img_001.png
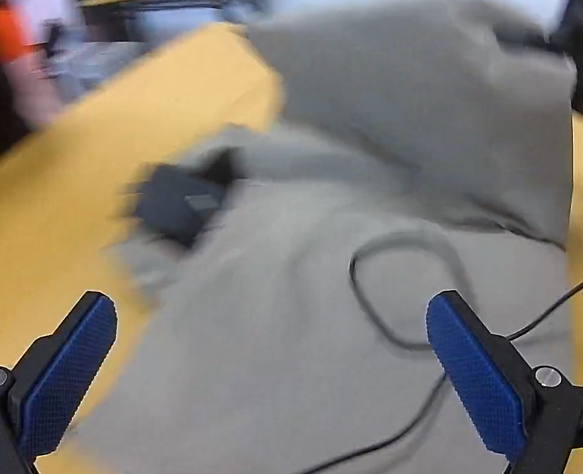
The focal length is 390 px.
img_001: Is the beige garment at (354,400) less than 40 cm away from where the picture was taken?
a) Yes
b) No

a

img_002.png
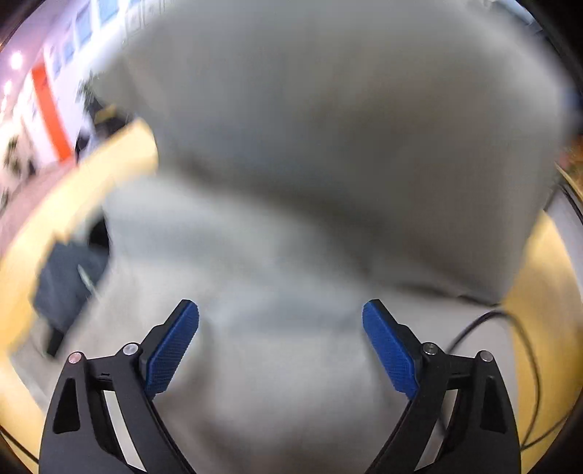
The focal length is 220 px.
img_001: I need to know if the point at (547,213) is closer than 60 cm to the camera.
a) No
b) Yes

b

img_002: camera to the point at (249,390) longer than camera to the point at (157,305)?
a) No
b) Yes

a

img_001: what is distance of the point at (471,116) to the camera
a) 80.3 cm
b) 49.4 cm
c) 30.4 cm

c

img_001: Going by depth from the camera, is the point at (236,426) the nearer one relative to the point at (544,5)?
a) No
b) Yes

b

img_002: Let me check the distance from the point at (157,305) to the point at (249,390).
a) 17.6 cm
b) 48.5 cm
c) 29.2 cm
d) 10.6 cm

d

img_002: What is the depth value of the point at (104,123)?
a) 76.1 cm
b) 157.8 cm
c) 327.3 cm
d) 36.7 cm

b

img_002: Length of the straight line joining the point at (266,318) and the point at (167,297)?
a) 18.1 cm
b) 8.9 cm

b

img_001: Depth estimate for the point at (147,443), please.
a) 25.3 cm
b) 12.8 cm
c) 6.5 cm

a

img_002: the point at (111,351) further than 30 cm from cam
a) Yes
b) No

b

